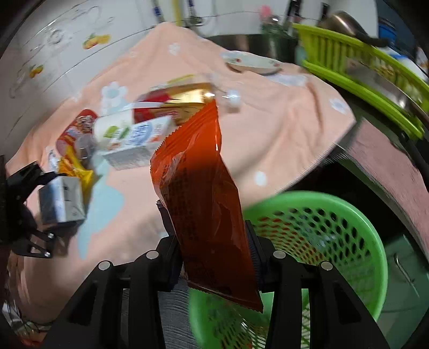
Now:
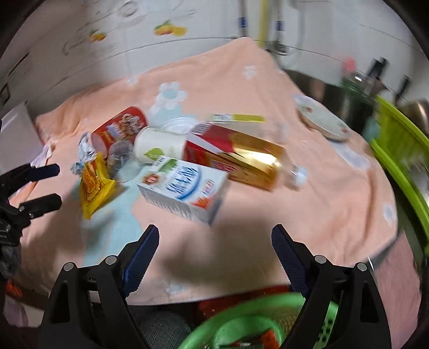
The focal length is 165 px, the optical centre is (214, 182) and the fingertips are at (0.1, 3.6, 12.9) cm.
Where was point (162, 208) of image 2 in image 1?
[130, 167]
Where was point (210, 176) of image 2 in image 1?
[157, 122]
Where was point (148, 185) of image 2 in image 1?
[113, 150]
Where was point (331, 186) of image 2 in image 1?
[268, 100]
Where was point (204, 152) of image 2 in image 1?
[149, 110]
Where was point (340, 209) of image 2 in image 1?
[285, 113]
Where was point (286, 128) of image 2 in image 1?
[216, 76]
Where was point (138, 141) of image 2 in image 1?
[96, 128]
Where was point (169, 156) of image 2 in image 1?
[122, 127]
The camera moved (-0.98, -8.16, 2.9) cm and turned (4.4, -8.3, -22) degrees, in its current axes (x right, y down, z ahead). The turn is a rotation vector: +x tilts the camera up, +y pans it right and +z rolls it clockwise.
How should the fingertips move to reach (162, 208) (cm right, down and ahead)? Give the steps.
Same point in image 1: (130, 167)
Lens distortion: too large to triangulate
Depth by eye ~ 22.1 cm
Right of the camera ~ -7.1 cm
Down from the camera ~ 3.6 cm
From the fingertips = (right, down, depth) - fingertips = (-7.1, 3.6, 22.1) - (0.1, 3.6, 12.9) = (-7.2, 0.0, 9.2) cm
Between the fingers? no
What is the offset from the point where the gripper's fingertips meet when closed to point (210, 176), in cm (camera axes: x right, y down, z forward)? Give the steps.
Same point in image 1: (157, 122)
Lens distortion: too large to triangulate
Depth by eye ~ 20.8 cm
Right of the camera = (x - centre x) * depth / focal length = (210 - 214) * 20.8 / 165 = -0.5 cm
Down from the camera = (y - centre y) * depth / focal length = (176 - 182) * 20.8 / 165 = -0.8 cm
From the fingertips = (right, down, depth) - fingertips = (-0.5, -0.8, 20.8) - (0.1, 3.6, 12.9) = (-0.6, -4.4, 7.9) cm
Between the fingers? no
